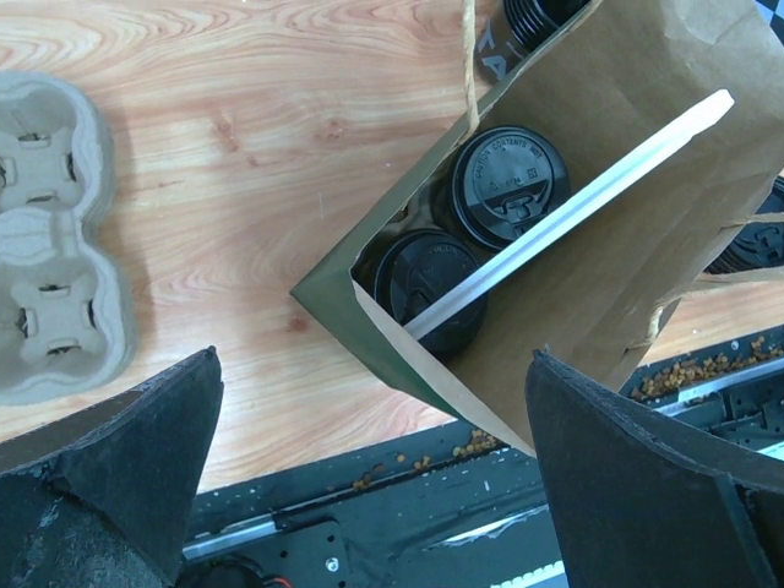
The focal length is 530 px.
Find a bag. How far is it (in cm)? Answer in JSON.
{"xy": [641, 55], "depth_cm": 28.0}
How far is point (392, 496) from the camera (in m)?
0.461
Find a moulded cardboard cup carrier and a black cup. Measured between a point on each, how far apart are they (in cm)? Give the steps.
Moulded cardboard cup carrier: at (12, 134), depth ≈ 37.2 cm
Black cup: at (507, 186), depth ≈ 36.5 cm
Gap across the image ≈ 35.1 cm
Depth gap = 37.2 - 36.5 = 0.7 cm
Total distance = sqrt(gap across the image^2 + depth gap^2) = sqrt(35.1^2 + 0.7^2) = 35.1 cm
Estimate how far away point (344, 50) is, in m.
0.466
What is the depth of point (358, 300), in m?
0.191
